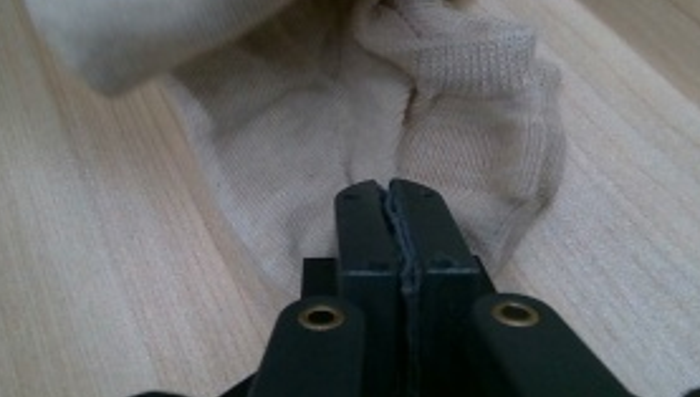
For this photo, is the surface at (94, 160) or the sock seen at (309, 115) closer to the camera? the sock seen at (309, 115)
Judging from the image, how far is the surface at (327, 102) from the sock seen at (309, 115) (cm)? 0.5 cm
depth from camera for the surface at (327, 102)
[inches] 4.5 in
